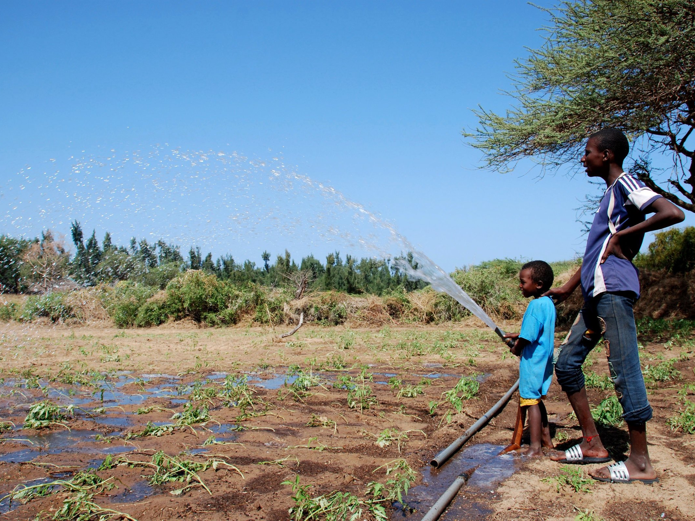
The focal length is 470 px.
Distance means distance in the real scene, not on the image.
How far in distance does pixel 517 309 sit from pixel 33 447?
16975 mm

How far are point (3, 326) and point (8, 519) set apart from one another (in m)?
20.9

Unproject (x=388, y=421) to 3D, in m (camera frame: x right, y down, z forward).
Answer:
(0.42, 1.66, 4.86)

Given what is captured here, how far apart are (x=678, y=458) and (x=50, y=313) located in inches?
918

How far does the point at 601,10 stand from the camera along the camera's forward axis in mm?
10148

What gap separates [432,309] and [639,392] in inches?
620

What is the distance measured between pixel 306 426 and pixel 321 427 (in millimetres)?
171

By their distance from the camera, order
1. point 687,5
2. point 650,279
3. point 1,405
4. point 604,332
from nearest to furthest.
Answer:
point 604,332, point 1,405, point 687,5, point 650,279

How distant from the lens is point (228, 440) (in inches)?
169

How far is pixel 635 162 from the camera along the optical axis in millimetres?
13035

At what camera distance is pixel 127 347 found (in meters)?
12.3

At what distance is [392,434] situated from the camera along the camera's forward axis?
428cm

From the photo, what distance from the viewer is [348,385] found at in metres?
6.50

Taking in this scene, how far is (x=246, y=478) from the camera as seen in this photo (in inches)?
131

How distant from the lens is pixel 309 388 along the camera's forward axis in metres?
6.59

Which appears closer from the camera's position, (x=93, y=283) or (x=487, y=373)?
(x=487, y=373)

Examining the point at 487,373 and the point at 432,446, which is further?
the point at 487,373

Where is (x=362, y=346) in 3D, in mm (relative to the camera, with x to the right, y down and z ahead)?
(386, 2181, 12017)

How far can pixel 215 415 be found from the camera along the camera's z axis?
518cm

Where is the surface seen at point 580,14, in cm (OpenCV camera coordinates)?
(538, -568, 1096)

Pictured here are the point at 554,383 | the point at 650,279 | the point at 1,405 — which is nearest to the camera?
the point at 1,405

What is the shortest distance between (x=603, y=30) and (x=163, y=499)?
11.5 m

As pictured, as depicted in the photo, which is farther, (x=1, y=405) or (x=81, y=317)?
(x=81, y=317)
